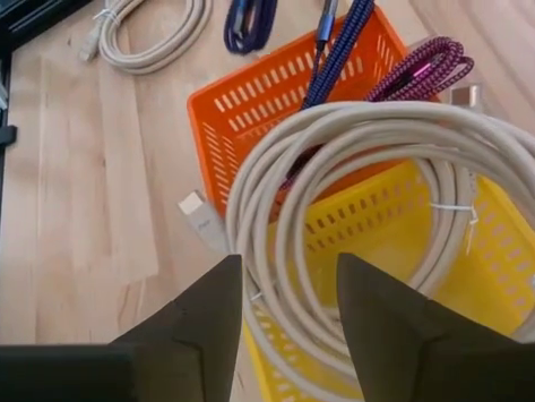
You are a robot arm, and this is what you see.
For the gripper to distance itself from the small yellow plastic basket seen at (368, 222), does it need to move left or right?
left
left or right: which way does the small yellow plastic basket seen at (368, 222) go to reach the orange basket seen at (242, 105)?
left
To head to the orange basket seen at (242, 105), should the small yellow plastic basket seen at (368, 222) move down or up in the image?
up
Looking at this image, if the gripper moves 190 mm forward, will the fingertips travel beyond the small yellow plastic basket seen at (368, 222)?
yep
